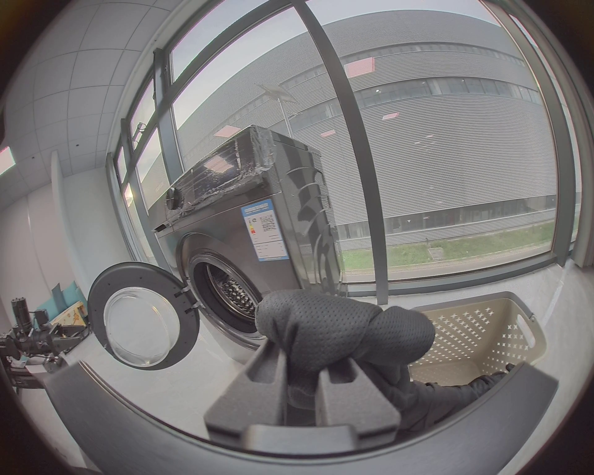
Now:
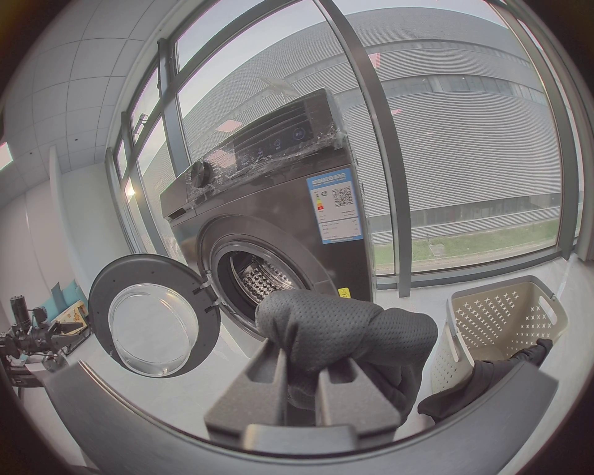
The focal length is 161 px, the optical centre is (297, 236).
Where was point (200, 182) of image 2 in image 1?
[172, 206]
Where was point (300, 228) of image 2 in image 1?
[243, 248]
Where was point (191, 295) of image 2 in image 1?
[173, 298]
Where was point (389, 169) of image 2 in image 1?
[361, 180]
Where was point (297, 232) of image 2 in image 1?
[241, 250]
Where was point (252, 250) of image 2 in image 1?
[215, 262]
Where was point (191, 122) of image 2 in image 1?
[187, 131]
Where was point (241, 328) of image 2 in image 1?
[217, 329]
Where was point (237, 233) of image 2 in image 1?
[203, 247]
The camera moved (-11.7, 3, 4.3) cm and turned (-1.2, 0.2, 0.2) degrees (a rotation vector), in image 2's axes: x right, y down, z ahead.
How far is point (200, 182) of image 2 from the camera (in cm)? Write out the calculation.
Same point in image 1: (172, 206)
Lens distortion: too large to triangulate
Depth by eye ≈ 30.0 cm
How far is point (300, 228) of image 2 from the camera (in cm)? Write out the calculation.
Same point in image 1: (243, 248)
Lens distortion: small
Corrected for the turn = (243, 248) rotated by (1.2, -0.2, -0.2) degrees = (242, 245)
Disparity in x = 242 - 300 = -58 px
Pixels from centre = 242 - 297 = -55 px
Depth = (focal length * move right - pixels from centre * move ahead) / disparity = (161 * (-11.7) - (-55) * 4.3) / (-58) = (-1883.7 - (-236.5)) / (-58) = -1647.2 / (-58) = 28.4 cm
